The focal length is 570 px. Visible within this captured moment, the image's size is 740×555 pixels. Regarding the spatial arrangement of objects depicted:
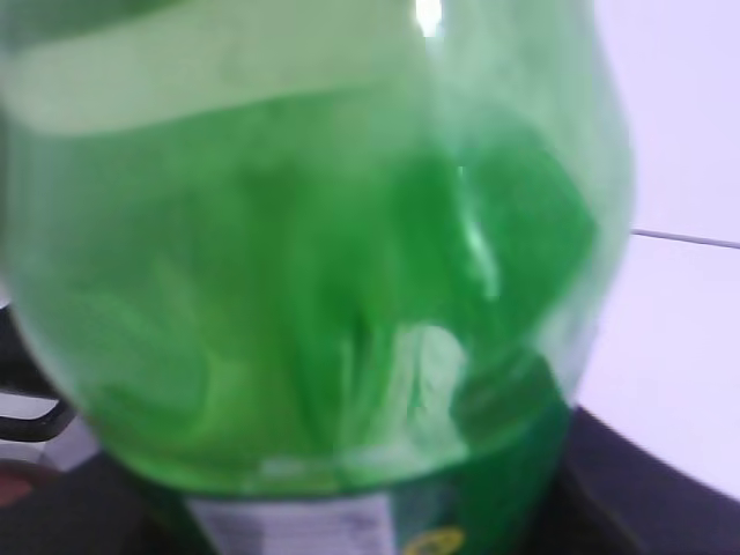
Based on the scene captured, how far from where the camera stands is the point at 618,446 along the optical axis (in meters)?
0.075

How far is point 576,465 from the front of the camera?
71 millimetres

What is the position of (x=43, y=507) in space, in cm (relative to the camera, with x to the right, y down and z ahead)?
(-3.7, 2.8, 6.4)

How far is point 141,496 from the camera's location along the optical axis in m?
0.067

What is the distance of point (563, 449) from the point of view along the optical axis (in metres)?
0.075

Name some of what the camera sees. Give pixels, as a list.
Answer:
- bottle [313, 266]

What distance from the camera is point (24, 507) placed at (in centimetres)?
6.5

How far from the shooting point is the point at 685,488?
6.5 centimetres

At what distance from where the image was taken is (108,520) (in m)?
0.061

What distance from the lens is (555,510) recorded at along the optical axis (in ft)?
0.205

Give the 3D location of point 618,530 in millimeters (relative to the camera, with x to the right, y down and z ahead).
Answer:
(24, 27, 56)
